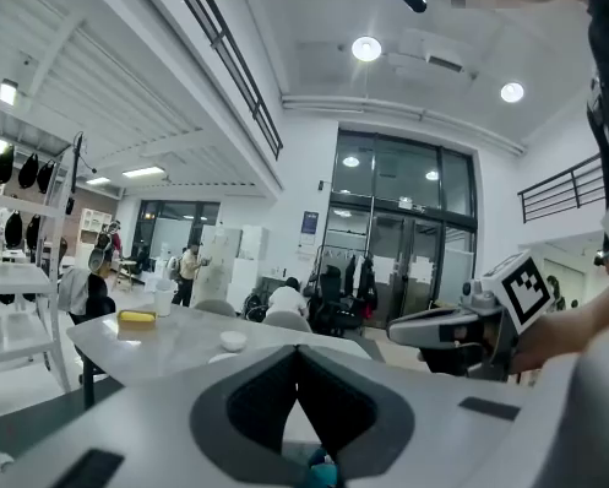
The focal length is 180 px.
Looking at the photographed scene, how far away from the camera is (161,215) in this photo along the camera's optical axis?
434.2 centimetres

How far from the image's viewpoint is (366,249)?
3.682 meters

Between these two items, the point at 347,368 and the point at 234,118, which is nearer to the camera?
the point at 347,368

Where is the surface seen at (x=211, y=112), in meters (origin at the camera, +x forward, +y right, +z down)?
(1.506, -0.908, -1.341)

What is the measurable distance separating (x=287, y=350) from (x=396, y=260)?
403.1 cm

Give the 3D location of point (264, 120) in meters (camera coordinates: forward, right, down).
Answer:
(2.996, -0.709, -2.270)

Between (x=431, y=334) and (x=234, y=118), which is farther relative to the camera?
(x=234, y=118)

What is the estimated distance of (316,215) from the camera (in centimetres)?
376.9

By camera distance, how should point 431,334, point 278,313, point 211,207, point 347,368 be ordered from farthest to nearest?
point 211,207 → point 278,313 → point 431,334 → point 347,368

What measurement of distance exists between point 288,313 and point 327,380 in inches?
42.39

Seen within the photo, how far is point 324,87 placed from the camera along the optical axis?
3.527 meters

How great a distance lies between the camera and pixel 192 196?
421.2cm

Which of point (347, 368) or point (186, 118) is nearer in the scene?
point (347, 368)

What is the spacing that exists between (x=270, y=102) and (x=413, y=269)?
14.652 ft

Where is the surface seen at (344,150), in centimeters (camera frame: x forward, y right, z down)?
(414.8, 97.9, -224.7)

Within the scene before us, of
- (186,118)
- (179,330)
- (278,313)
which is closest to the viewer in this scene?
(179,330)

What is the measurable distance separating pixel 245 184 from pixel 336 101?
2.872m

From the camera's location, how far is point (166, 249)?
408.3 cm

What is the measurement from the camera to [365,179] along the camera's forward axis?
13.012ft

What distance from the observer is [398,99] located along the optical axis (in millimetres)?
3279

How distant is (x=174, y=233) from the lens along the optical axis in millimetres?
4190

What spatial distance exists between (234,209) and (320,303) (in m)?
2.790

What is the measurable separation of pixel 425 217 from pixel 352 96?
317.4 centimetres
